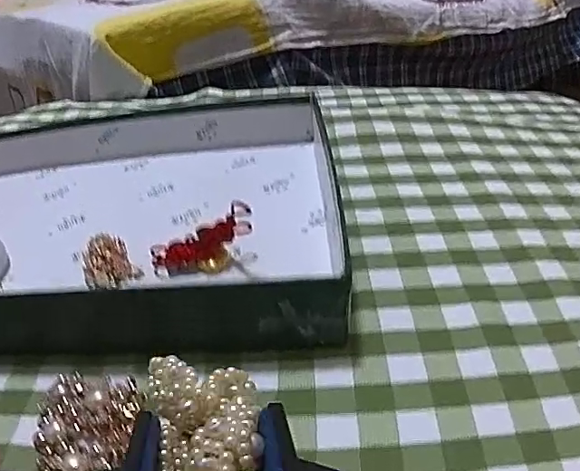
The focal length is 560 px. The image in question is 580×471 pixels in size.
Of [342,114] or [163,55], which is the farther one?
[163,55]

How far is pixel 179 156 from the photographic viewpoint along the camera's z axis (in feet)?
1.279

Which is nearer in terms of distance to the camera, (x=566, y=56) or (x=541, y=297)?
(x=541, y=297)

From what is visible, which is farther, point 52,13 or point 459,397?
point 52,13

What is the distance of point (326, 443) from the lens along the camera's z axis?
18.2 cm

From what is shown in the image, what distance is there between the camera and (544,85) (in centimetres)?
121.1

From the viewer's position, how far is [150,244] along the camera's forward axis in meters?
0.295

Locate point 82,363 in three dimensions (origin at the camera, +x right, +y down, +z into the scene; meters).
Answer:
(-0.087, 0.054, 0.219)

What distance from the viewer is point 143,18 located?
23.60 inches

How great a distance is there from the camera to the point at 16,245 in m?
0.305

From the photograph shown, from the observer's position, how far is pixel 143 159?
1.273 feet

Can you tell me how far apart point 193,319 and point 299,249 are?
84 mm

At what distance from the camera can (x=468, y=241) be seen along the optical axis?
0.284m

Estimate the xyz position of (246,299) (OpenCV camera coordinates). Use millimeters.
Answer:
(-16, 24, 206)

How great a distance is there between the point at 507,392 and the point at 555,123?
316 mm

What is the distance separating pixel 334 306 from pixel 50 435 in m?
0.116

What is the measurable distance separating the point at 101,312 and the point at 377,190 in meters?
0.187
